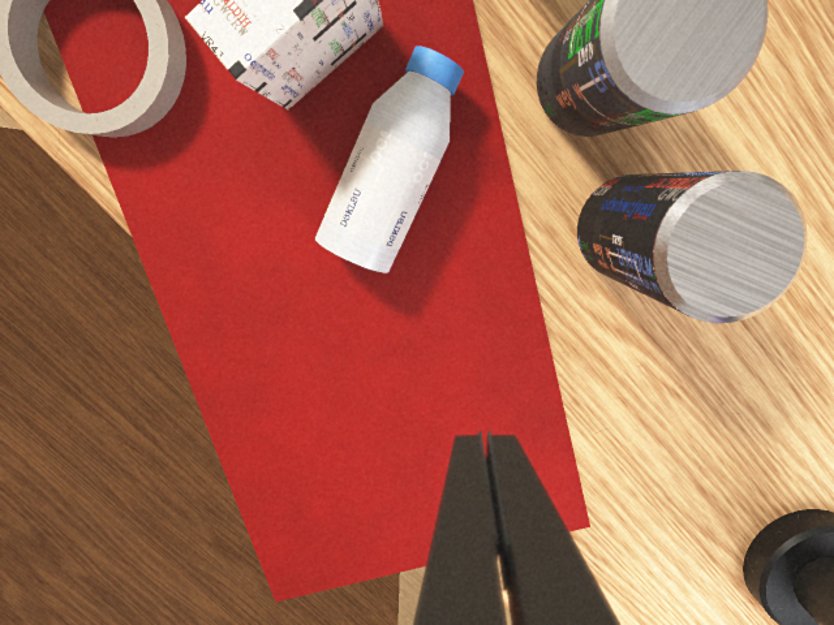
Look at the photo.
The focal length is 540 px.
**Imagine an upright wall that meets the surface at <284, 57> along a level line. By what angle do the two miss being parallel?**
0 deg

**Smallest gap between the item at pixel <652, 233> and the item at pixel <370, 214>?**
9.4cm

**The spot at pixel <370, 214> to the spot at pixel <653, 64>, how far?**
15.1cm

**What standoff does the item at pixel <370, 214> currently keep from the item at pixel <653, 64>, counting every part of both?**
4.5cm

